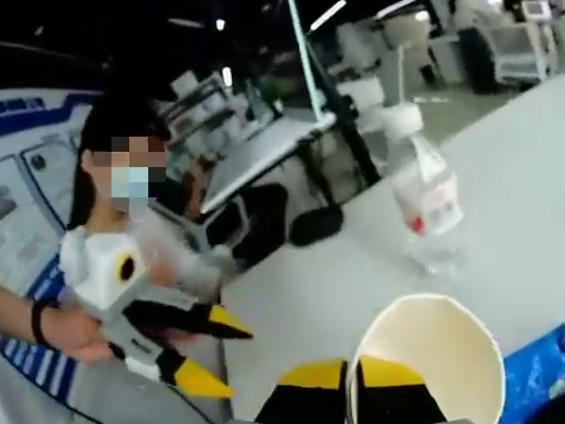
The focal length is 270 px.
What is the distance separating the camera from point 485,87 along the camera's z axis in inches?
86.75

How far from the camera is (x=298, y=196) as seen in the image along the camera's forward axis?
165.8 cm

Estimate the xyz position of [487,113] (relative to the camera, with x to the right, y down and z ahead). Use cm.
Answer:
(192.6, -105.6, 195.4)

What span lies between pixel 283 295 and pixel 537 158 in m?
0.441

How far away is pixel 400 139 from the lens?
183mm

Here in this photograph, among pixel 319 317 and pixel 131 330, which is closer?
pixel 131 330

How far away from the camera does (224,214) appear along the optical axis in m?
1.464

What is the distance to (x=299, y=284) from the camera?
1.179ft

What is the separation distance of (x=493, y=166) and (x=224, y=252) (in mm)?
880

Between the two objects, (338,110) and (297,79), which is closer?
(297,79)

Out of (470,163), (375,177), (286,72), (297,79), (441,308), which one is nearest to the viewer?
(441,308)

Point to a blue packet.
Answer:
[554,386]

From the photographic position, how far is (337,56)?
3.961 m

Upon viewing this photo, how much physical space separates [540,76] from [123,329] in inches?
104.43

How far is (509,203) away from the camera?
0.244m

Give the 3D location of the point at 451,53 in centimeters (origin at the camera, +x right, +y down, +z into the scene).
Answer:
(202.7, -216.9, 254.8)

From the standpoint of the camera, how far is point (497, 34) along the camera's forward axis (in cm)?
135.5

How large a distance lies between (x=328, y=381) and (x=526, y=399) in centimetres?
15.3
